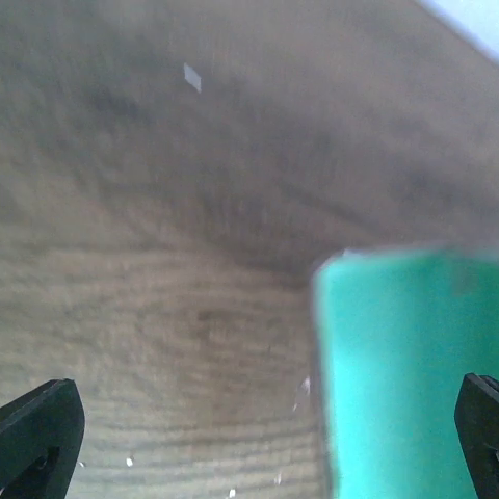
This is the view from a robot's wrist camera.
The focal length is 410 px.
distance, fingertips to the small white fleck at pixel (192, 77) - 26 cm
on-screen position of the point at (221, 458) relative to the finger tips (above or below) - below
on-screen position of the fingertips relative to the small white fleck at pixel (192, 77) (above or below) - below
